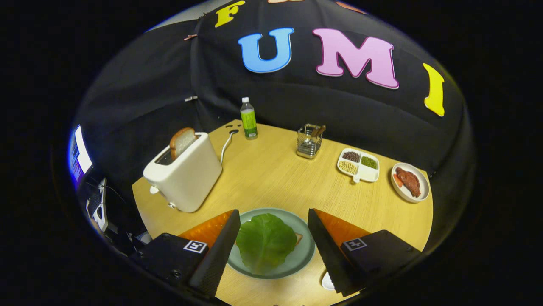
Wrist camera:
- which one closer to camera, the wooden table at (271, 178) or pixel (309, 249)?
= pixel (309, 249)
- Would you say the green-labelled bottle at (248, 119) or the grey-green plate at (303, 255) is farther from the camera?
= green-labelled bottle
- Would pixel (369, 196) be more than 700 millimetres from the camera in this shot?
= no
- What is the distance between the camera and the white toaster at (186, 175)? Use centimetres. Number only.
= 27.1
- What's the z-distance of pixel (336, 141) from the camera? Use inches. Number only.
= 23.3
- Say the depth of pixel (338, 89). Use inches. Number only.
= 17.5
